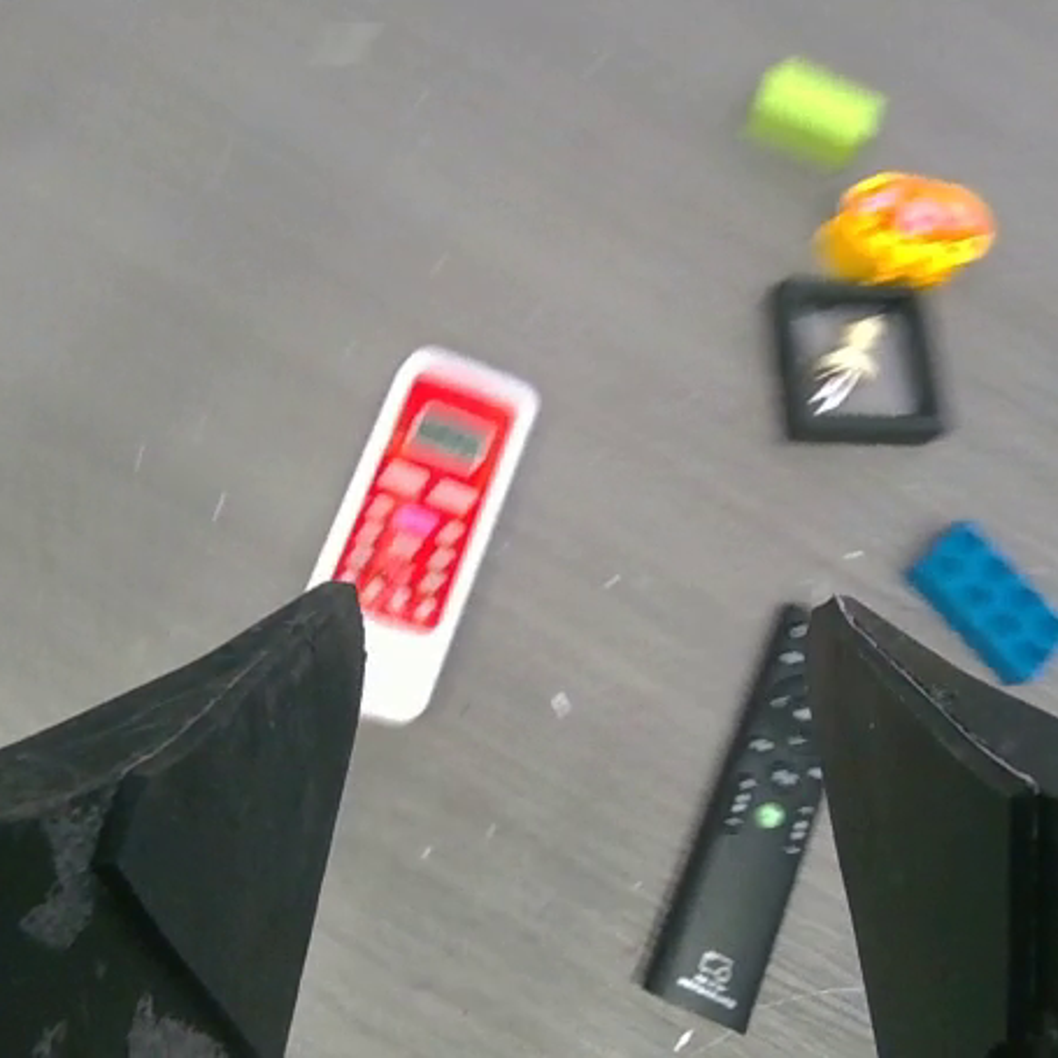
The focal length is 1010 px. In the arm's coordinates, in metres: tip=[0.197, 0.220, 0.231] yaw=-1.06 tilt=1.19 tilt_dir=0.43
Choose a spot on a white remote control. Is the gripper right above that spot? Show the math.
White remote control: pixel (456, 417)
Going straight down, the gripper lands at: (467, 734)
Offset right in the image ≈ -0.011 m
Offset up in the image ≈ 0.115 m
Image right, in the arm's axes = (cos(yaw), sin(yaw)) = (cos(-1.06), sin(-1.06)) = (0.489, -0.872)
Image up, in the arm's axes = (-sin(yaw), cos(yaw)) = (0.872, 0.489)
Move = offset right × image right + offset up × image up = -0.011 × (0.489, -0.872) + 0.115 × (0.872, 0.489) = (0.095, 0.066) m
Target = tip + move = (0.197, 0.220) + (0.095, 0.066) = (0.292, 0.286) m
Distance to move = √(0.095² + 0.066²) = 0.116 m
Lined up (within 0.02 m)? 0.116 ≥ 0.02, so no
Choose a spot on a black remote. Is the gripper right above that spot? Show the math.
Black remote: pixel (731, 896)
Going straight down, the gripper lands at: (467, 734)
Offset right in the image ≈ 0.093 m
Offset up in the image ≈ -0.055 m
Image right, in the arm's axes = (cos(yaw), sin(yaw)) = (cos(-1.06), sin(-1.06)) = (0.489, -0.872)
Image up, in the arm's axes = (-sin(yaw), cos(yaw)) = (0.872, 0.489)
Move = offset right × image right + offset up × image up = 0.093 × (0.489, -0.872) + (-0.055) × (0.872, 0.489) = (-0.002, -0.108) m
Target = tip + move = (0.197, 0.220) + (-0.002, -0.108) = (0.195, 0.112) m
Distance to move = √((-0.002)² + (-0.108)²) = 0.108 m
Lined up (within 0.02 m)? 0.108 ≥ 0.02, so no
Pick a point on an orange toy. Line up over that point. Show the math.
Orange toy: pixel (908, 231)
Going straight down, the gripper lands at: (467, 734)
Offset right in the image ≈ 0.174 m
Offset up in the image ≈ 0.211 m
Image right, in the arm's axes = (cos(yaw), sin(yaw)) = (cos(-1.06), sin(-1.06)) = (0.489, -0.872)
Image up, in the arm's axes = (-sin(yaw), cos(yaw)) = (0.872, 0.489)
Move = offset right × image right + offset up × image up = 0.174 × (0.489, -0.872) + 0.211 × (0.872, 0.489) = (0.269, -0.049) m
Target = tip + move = (0.197, 0.220) + (0.269, -0.049) = (0.466, 0.171) m
Distance to move = √(0.269² + (-0.049)²) = 0.273 m
Lined up before the move (within 0.02 m)? 0.273 ≥ 0.02, so no
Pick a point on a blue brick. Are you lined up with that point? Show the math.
Blue brick: pixel (970, 582)
Going straight down, the gripper lands at: (467, 734)
Offset right in the image ≈ 0.195 m
Offset up in the image ≈ 0.062 m
Image right, in the arm's axes = (cos(yaw), sin(yaw)) = (cos(-1.06), sin(-1.06)) = (0.489, -0.872)
Image up, in the arm's axes = (-sin(yaw), cos(yaw)) = (0.872, 0.489)
Move = offset right × image right + offset up × image up = 0.195 × (0.489, -0.872) + 0.062 × (0.872, 0.489) = (0.149, -0.140) m
Target = tip + move = (0.197, 0.220) + (0.149, -0.140) = (0.346, 0.080) m
Distance to move = √(0.149² + (-0.140)²) = 0.204 m
Lined up (within 0.02 m)? 0.204 ≥ 0.02, so no
